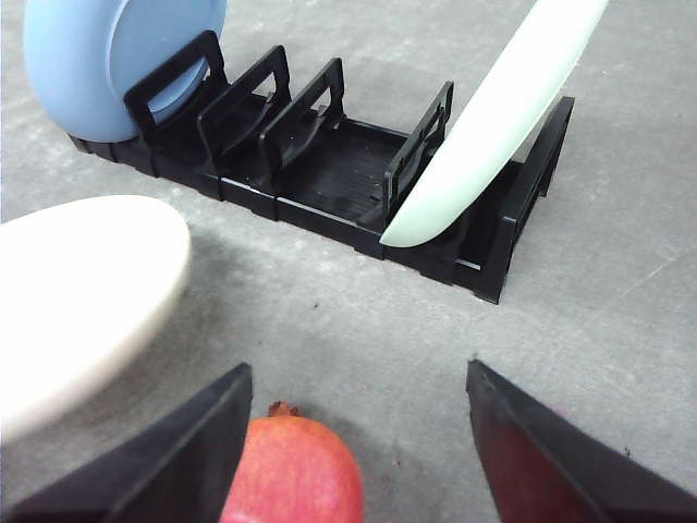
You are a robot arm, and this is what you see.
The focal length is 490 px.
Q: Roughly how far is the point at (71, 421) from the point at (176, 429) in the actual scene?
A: approx 25.3cm
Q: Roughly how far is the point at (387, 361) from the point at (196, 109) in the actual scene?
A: approx 28.5cm
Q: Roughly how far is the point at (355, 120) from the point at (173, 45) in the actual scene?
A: approx 15.4cm
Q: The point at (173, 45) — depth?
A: The camera is 39.1cm from the point at (173, 45).
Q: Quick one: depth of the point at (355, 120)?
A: 41.6cm or so.
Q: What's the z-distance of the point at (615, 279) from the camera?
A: Around 32.2cm.
